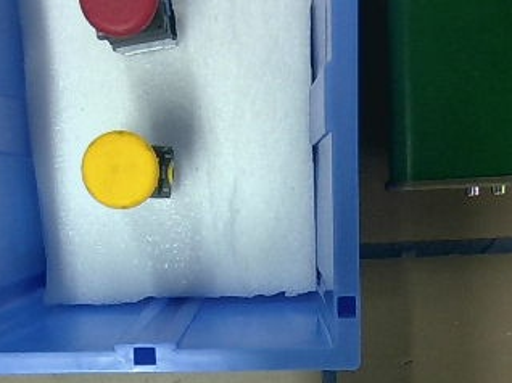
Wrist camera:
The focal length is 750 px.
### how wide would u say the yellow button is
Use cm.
3.8 centimeters

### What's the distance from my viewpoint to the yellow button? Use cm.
36.7 centimeters

